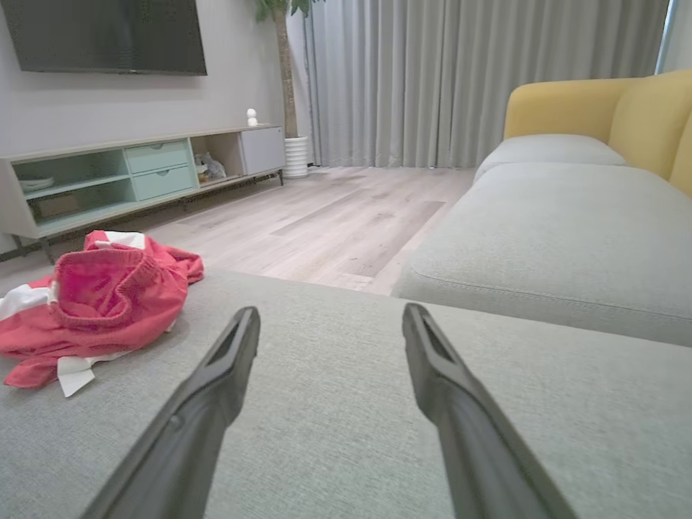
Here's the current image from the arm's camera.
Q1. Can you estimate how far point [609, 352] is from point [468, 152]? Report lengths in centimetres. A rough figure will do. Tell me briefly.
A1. From point [468, 152] to point [609, 352] it is 341 cm.

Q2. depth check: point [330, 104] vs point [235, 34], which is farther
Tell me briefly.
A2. Given point [330, 104] and point [235, 34], the farther one from the lens is point [330, 104].

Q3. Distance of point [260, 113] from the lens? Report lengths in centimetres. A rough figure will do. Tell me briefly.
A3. Seen from the camera, point [260, 113] lies at a depth of 328 cm.

